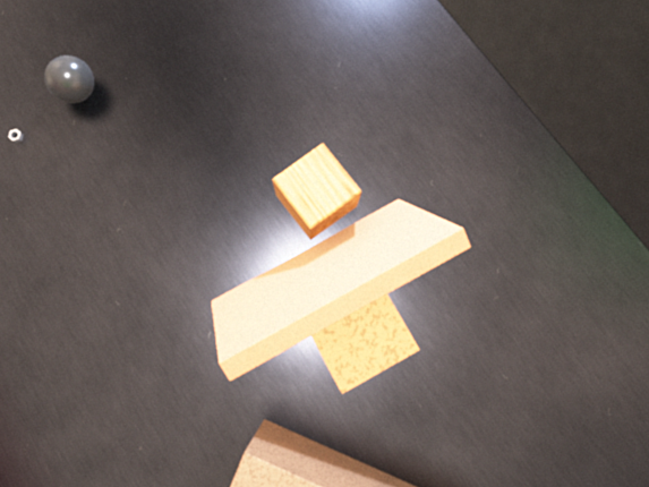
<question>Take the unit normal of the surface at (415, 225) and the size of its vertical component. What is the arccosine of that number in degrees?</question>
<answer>61</answer>
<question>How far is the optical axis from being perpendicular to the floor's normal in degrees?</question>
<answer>80</answer>
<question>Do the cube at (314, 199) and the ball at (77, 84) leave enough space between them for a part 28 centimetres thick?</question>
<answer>No.</answer>
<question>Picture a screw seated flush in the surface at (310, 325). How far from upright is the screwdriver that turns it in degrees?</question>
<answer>29</answer>
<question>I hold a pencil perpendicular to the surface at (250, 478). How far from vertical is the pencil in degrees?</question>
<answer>0</answer>
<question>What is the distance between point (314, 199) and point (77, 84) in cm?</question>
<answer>23</answer>
